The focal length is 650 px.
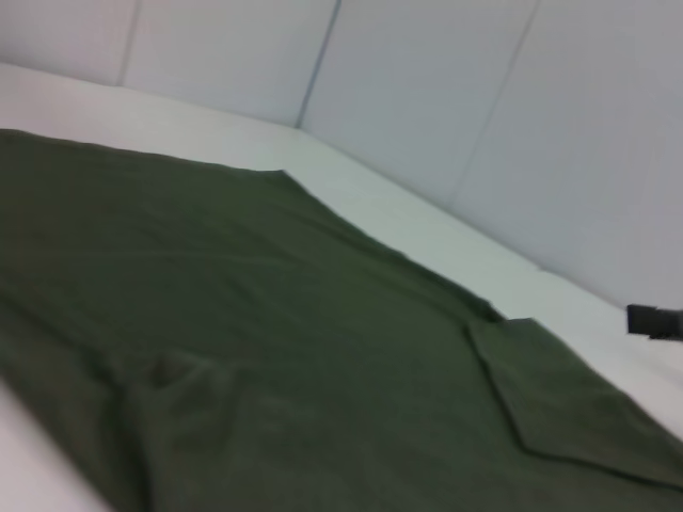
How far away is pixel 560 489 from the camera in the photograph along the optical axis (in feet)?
1.282

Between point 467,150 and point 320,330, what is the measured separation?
67.6cm

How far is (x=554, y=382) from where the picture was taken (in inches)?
20.40

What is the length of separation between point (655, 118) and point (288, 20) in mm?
638

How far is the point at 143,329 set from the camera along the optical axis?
1.274 feet

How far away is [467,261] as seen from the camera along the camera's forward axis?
835 mm

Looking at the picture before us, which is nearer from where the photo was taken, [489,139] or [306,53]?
[489,139]

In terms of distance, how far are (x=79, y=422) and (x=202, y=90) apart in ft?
2.986

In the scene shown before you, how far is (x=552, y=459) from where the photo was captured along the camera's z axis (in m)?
0.421

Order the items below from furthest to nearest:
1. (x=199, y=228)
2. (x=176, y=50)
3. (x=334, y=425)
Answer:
1. (x=176, y=50)
2. (x=199, y=228)
3. (x=334, y=425)

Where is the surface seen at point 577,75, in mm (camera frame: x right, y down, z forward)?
(348, -267, 942)

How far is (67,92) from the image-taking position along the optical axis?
86.4cm

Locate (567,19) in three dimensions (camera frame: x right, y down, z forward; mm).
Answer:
(336, -350, 951)

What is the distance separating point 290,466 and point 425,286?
357 millimetres

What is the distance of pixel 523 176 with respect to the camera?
1.002 m

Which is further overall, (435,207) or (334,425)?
(435,207)

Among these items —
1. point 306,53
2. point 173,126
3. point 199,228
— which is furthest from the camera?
point 306,53

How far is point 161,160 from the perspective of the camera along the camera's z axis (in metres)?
0.727

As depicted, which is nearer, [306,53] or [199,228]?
[199,228]

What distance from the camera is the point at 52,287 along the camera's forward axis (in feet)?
1.297

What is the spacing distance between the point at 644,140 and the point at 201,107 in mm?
694

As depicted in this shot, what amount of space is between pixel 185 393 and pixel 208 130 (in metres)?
0.692

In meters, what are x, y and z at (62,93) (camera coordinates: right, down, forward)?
(-0.354, -0.218, 0.854)
